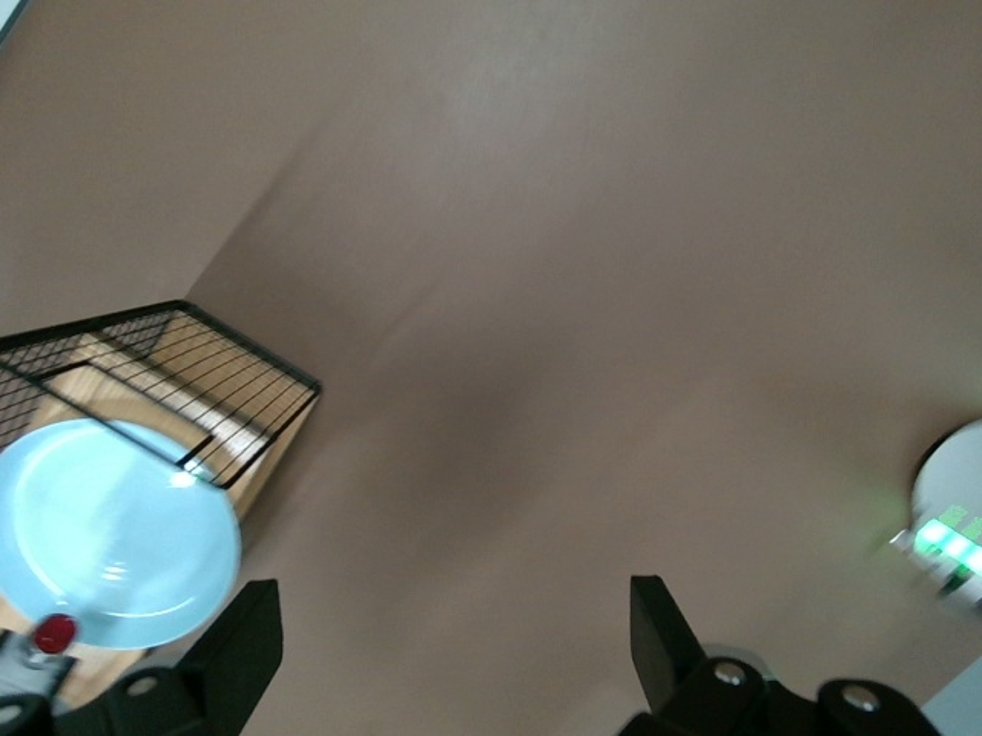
Compared with the fingertips, the plate seen at (120,540) sits off to the side by 0.272 meters to the left.
The distance between the camera and the plate seen at (120,540) comes out to 0.448 meters.
